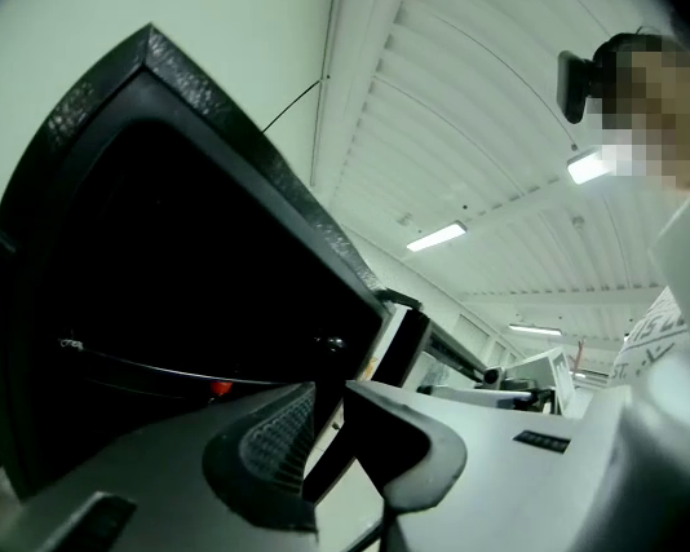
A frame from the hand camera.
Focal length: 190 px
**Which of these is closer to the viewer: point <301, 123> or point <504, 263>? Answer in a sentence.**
Point <301, 123> is closest.

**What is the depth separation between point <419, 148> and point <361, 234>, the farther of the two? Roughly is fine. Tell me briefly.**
Estimated 2.1 metres.

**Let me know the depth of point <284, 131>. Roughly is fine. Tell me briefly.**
Estimated at 1.3 metres.

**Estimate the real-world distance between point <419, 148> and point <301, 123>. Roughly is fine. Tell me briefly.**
1.2 metres or so.

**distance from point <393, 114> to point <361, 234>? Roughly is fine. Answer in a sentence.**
My estimate is 2.4 metres.

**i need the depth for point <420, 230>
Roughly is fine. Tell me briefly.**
Somewhere near 3.1 metres.

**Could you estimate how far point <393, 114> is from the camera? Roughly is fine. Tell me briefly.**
Roughly 1.6 metres.

